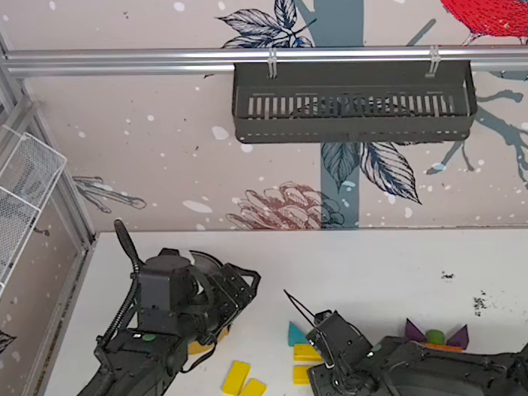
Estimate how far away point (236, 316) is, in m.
0.792
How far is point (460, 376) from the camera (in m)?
0.606
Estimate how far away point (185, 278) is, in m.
0.691
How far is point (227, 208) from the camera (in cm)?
123.1
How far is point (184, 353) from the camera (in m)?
0.674
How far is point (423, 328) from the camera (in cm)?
105.5
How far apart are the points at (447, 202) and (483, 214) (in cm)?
9.8
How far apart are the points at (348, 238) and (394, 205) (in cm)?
13.0
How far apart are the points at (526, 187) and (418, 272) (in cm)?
30.8
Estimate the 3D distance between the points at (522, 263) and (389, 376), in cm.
63.2
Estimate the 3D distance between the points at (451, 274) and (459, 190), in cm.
19.3
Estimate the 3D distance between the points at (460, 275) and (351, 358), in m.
0.471
